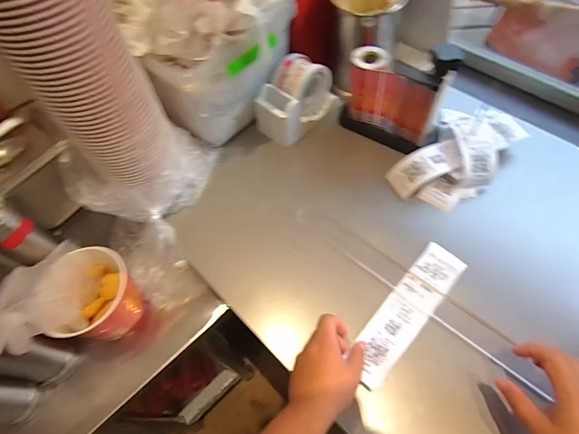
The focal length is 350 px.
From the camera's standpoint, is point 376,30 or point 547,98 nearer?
point 376,30

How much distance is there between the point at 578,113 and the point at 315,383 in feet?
2.213

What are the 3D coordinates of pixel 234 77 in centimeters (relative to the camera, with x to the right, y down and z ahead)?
(-8.6, -21.9, 54.2)

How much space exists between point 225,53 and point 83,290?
40.3 cm

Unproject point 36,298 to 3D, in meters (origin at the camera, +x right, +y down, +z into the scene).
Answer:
(-0.328, 0.106, 0.449)

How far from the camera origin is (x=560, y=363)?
342 mm

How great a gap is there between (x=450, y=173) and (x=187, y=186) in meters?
0.437

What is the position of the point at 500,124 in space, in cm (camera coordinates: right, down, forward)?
(36.0, -15.8, 59.1)

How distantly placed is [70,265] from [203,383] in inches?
28.65

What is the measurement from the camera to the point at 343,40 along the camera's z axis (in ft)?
2.039

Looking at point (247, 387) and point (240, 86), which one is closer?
point (240, 86)

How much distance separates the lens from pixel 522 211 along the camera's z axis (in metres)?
0.686

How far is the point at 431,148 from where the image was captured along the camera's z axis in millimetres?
567

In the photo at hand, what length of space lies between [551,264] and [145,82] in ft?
2.523

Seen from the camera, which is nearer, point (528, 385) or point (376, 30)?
point (528, 385)

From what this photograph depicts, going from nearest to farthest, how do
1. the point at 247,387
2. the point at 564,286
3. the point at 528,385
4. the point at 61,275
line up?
the point at 528,385
the point at 61,275
the point at 564,286
the point at 247,387

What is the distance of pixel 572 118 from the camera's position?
64.2 centimetres

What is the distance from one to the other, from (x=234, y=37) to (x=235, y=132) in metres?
0.191

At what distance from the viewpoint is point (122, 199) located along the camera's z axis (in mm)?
549

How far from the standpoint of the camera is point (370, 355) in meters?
0.442

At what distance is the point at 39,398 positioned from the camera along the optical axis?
506mm

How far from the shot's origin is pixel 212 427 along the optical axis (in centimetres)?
118.3

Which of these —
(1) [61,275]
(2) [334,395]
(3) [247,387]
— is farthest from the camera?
(3) [247,387]
